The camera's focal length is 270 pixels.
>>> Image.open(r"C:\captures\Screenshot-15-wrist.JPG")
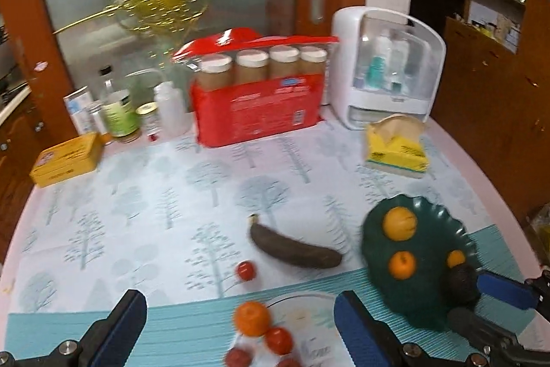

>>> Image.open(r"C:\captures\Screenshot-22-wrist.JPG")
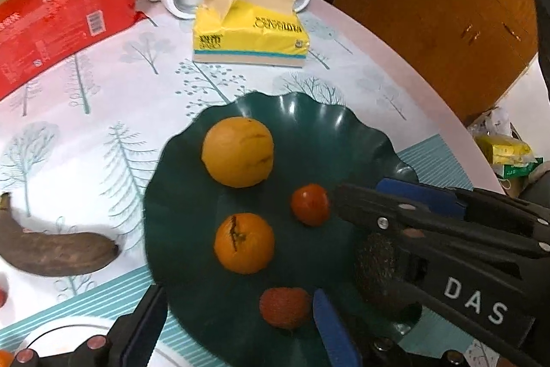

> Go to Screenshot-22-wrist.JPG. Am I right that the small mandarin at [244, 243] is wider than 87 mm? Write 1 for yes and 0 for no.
0
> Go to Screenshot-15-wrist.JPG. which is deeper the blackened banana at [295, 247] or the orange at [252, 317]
the blackened banana
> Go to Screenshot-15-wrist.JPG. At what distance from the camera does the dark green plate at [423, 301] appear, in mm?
about 295 mm
